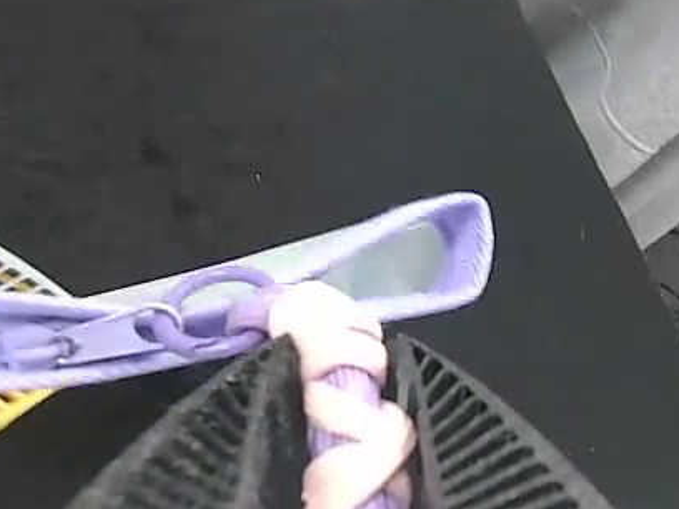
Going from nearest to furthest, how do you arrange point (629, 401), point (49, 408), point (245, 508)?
point (245, 508) < point (49, 408) < point (629, 401)

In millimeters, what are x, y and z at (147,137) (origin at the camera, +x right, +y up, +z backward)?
(-94, 58, -377)

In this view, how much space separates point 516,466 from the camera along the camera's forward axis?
97mm

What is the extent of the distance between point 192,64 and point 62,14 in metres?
0.064

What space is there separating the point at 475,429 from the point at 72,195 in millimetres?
293

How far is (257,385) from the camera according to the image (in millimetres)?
116

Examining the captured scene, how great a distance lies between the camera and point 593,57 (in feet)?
1.925

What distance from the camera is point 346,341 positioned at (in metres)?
0.127

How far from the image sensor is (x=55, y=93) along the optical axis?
36.5 centimetres

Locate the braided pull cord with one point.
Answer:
(338, 351)

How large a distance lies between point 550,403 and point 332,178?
182 mm

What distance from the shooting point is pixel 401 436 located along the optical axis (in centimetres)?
11.5

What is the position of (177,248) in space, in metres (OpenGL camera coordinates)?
(-0.077, 0.003, -0.369)

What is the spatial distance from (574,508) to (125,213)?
30.6 cm

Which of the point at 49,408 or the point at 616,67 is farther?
the point at 616,67

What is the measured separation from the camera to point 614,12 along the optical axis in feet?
1.853

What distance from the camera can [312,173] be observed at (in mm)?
409

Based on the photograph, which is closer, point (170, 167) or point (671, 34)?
point (170, 167)
